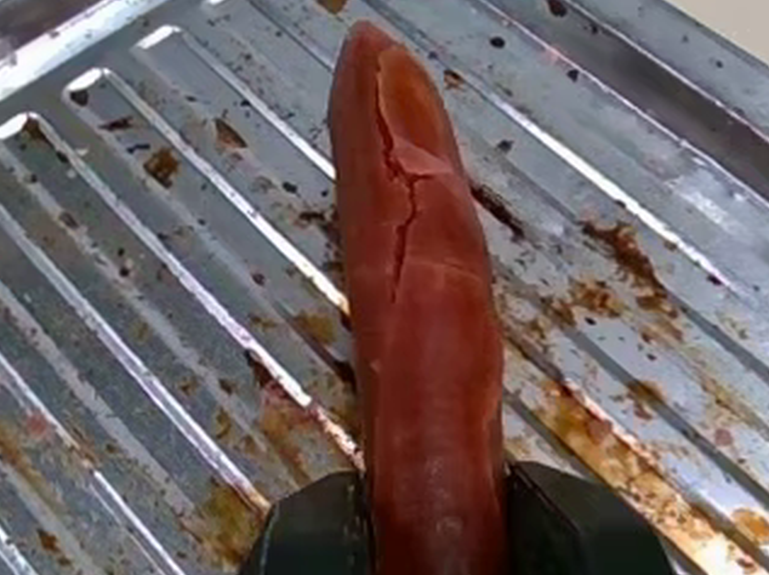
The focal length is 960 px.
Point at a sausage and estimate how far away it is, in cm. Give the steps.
Pixel: (418, 348)
Edge pixels: (360, 405), (501, 394)
Span in pixels = √((501 − 360)² + (405 − 394)²) = 141 px
Physical span ≈ 1.5 cm
Depth = focal length × physical span / span in pixels = 960 × 1.5 / 141 = 10.2 cm
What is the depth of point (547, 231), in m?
0.143
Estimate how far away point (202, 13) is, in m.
0.162
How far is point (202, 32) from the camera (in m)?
0.160
